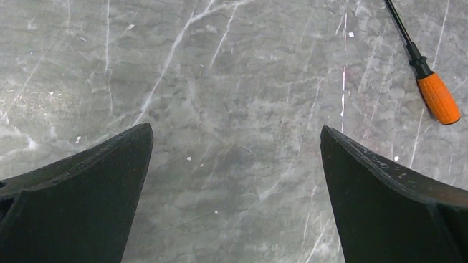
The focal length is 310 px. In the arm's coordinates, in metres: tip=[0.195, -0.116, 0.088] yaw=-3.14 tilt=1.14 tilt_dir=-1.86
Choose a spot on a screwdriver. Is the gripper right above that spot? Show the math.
Screwdriver: pixel (437, 97)
Spot straight below the gripper: (178, 136)
Error right in the picture ≈ 0.296 m
Error up in the picture ≈ 0.054 m
Picture right, in the arm's axes = (cos(yaw), sin(yaw)) = (cos(-3.14), sin(-3.14)) = (-1.000, -0.002)
Picture up, in the arm's axes = (-sin(yaw), cos(yaw)) = (0.002, -1.000)
Move = error right × picture right + error up × picture up = 0.296 × (-1.000, -0.002) + 0.054 × (0.002, -1.000) = (-0.296, -0.055) m
Goal = tip + move = (0.195, -0.116) + (-0.296, -0.055) = (-0.101, -0.171) m
Length of the move = √((-0.296)² + (-0.055)²) = 0.301 m
Lined up (within 0.02 m)? 0.301 ≥ 0.02, so no
